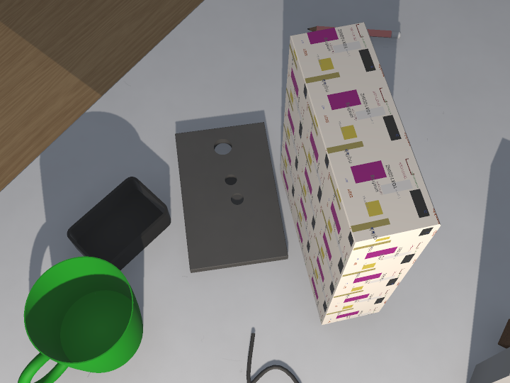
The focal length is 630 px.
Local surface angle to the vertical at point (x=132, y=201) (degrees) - 90 deg
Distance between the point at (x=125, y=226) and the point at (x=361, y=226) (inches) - 12.6 inches
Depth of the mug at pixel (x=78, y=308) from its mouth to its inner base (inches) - 3.2 inches
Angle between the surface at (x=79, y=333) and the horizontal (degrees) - 0 deg
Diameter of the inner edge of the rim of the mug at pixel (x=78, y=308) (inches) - 3.5 inches
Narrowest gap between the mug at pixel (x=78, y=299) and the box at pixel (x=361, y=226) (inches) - 6.4 inches
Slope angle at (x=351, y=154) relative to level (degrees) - 0 deg
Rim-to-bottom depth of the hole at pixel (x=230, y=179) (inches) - 0.3 inches
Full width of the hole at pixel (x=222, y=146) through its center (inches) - 0.8 inches
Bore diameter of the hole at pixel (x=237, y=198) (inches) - 0.5 inches
